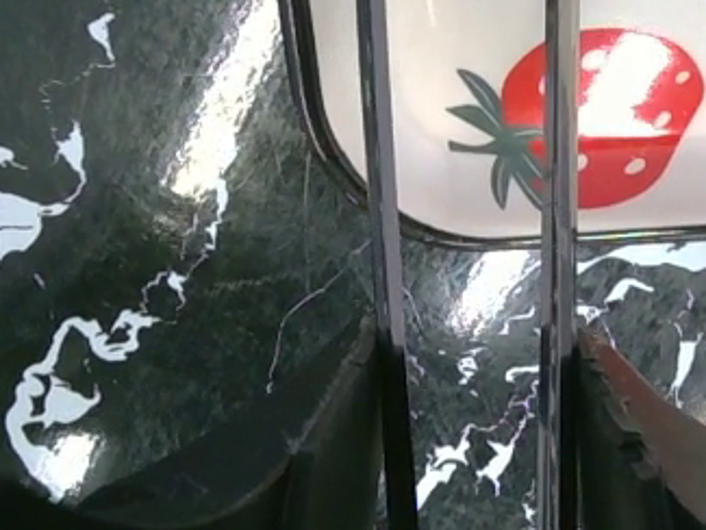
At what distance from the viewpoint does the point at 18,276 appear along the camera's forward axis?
26.0cm

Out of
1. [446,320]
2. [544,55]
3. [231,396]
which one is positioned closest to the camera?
[544,55]

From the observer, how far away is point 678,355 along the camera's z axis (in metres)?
0.242

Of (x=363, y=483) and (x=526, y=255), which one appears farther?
(x=526, y=255)

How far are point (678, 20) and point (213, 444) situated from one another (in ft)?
0.518

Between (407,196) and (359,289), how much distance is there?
0.041 meters

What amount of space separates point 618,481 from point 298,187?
0.156m

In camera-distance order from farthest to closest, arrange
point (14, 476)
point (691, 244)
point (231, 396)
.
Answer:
point (14, 476) > point (231, 396) > point (691, 244)

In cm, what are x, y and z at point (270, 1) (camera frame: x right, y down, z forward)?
(-2.0, -6.5, 21.2)

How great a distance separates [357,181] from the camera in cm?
21.6

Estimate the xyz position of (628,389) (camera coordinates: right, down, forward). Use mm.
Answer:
(35, 16, 105)

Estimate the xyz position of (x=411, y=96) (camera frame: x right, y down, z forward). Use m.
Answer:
(0.015, -0.042, 0.210)

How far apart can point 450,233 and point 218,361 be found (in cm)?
9.0

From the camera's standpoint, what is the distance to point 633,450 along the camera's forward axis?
87mm

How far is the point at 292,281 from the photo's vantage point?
9.77 inches

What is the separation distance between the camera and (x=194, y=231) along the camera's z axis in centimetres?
24.5

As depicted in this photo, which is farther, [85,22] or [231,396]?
[231,396]

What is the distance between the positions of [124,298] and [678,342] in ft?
0.532

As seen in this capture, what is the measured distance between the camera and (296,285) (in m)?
0.249

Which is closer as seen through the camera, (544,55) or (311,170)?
(544,55)

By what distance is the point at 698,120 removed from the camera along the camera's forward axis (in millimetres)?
204

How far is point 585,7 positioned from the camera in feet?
0.644
